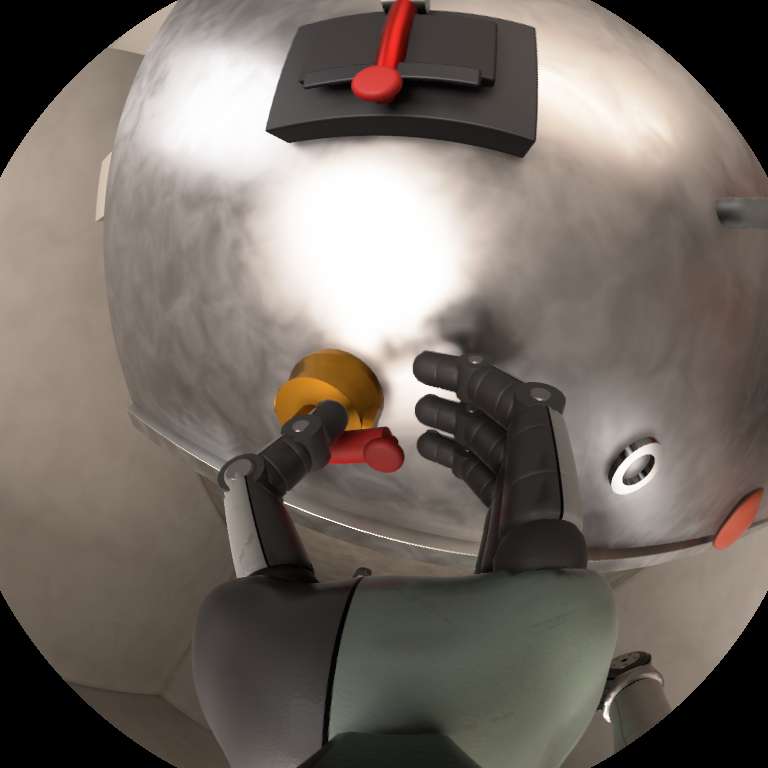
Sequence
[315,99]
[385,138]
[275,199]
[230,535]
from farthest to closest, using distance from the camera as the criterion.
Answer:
[275,199] > [385,138] > [315,99] > [230,535]

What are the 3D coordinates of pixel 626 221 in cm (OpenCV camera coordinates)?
(16.0, -10.7, 9.6)

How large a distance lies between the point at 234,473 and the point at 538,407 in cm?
10.4

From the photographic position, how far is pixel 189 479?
6.893ft

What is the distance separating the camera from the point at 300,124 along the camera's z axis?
96 mm

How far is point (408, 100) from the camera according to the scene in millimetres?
80

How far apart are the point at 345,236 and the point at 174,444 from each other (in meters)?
0.391

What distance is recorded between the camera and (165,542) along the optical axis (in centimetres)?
168.6

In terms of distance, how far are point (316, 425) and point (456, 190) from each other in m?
0.153

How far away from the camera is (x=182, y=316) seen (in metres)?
0.218

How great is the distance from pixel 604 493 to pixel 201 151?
0.522 m

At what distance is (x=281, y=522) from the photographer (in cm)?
6.9

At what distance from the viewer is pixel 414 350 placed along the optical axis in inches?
7.00

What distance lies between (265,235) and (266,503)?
0.182 m

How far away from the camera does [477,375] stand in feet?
0.304

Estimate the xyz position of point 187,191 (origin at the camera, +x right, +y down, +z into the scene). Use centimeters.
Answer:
(-18.7, -18.4, 15.2)

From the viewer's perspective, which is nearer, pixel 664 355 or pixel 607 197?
pixel 607 197

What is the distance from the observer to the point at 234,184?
0.145m

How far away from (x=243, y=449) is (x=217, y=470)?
0.068 metres

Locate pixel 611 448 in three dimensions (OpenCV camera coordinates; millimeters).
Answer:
(204, 58, 169)

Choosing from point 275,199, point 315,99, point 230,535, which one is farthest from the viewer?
point 275,199

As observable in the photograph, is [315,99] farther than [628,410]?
No

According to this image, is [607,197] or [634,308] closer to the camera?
[607,197]
